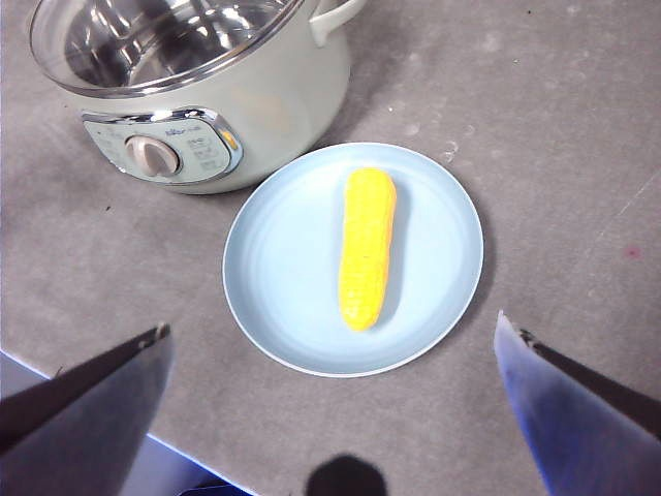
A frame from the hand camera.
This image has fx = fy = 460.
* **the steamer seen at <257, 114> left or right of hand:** left
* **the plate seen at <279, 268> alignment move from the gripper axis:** left 4.8 centimetres, down 8.1 centimetres
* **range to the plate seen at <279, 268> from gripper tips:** 24.9 centimetres
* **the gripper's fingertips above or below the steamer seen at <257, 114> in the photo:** below
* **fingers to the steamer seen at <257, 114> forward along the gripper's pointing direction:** 24.9 centimetres
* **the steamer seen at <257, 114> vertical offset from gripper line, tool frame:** up 3.8 centimetres
